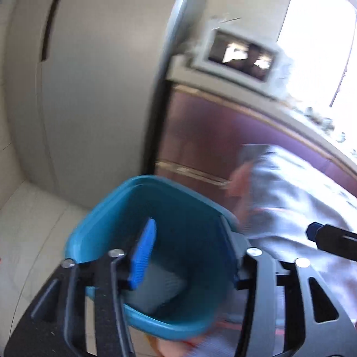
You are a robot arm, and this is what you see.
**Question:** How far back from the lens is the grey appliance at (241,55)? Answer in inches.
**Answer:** Somewhere near 20.1 inches.

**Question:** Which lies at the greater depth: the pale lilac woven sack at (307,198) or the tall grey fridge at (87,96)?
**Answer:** the tall grey fridge

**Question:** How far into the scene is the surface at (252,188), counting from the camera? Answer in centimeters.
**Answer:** 23.8 centimeters.

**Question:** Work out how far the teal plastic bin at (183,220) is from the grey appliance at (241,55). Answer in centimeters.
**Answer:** They're about 66.5 centimeters apart.

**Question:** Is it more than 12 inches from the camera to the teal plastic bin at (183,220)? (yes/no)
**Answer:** No.

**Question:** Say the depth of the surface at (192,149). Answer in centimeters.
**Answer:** About 60.7 centimeters from the camera.

